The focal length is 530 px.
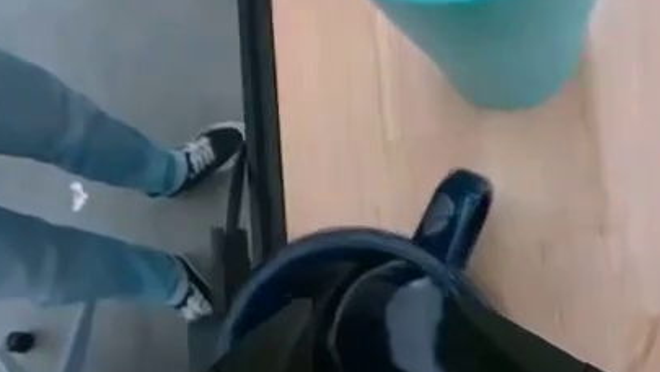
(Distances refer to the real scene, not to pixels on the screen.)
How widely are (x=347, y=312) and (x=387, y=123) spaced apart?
0.094 m

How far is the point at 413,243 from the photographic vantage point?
161 mm

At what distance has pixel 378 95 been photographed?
26.0 cm

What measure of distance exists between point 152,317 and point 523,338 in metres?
1.309

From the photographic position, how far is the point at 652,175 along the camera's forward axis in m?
0.208

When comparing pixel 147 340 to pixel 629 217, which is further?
pixel 147 340

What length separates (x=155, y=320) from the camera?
1.265 metres

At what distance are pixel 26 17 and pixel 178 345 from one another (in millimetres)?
1079

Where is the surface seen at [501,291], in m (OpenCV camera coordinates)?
(0.075, 0.046, 0.226)

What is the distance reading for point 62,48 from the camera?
4.986ft

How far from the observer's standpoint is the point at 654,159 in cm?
20.9

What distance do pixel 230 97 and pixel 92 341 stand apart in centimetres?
71.9

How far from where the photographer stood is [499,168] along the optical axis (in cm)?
23.3

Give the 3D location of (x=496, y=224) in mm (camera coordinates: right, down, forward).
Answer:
(74, 17, 231)

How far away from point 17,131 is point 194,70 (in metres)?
0.595

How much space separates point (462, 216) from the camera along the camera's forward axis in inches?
6.78

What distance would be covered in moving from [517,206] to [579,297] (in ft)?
0.151

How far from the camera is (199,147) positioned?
1205 mm

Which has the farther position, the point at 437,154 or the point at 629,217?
the point at 437,154

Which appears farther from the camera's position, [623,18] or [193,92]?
[193,92]

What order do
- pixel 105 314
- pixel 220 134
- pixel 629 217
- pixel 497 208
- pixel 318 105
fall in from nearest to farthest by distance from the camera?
1. pixel 629 217
2. pixel 497 208
3. pixel 318 105
4. pixel 220 134
5. pixel 105 314

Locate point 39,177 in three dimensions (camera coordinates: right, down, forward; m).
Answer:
(-0.803, -0.023, 1.475)

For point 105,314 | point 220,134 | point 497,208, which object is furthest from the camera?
point 105,314
